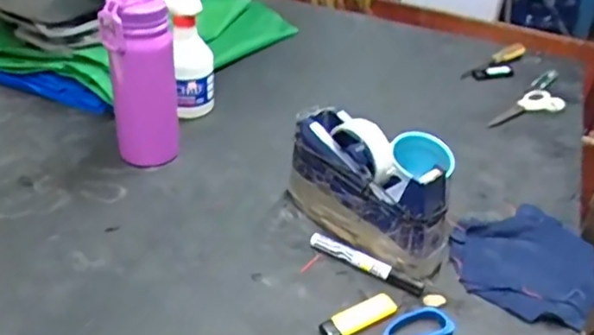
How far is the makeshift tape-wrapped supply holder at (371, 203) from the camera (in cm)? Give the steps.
Edge pixels: (291, 169), (446, 213)
True size across the line of sight: about 18.2 cm
Apparent size = sqrt((446 - 291)^2 + (213 - 169)^2) = 161 px
Focal length: about 600 px
Distance from the camera = focal length * true size / apparent size = 600 * 18.2 / 161 = 67.8 cm
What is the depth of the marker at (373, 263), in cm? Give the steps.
Edge pixels: (310, 237), (423, 290)
True size across the line of sight: about 13.4 cm
Apparent size = sqrt((423 - 310)^2 + (290 - 237)^2) = 125 px
Distance from the camera = focal length * true size / apparent size = 600 * 13.4 / 125 = 64.3 cm
